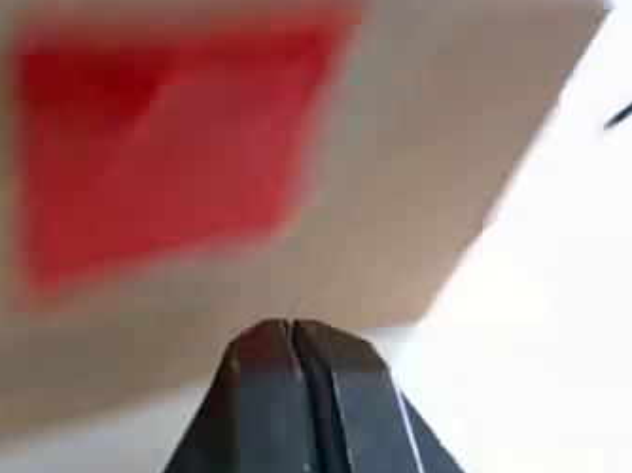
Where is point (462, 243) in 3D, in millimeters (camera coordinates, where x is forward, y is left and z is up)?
(164, -31, -2)

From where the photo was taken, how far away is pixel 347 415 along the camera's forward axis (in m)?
0.069

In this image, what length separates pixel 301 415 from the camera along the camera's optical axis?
6.9 centimetres

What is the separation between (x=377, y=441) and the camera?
0.219 feet

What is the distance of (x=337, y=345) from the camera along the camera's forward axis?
8.2 cm

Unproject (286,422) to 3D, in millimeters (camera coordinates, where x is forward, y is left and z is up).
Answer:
(68, 3, -17)

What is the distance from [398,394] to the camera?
0.074 meters

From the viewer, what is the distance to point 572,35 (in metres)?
0.123

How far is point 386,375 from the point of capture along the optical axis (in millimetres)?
76

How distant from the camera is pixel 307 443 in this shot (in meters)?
0.066

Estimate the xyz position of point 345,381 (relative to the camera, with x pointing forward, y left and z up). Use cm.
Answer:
(7.3, -0.3, -1.4)

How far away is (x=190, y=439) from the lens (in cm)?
7.0
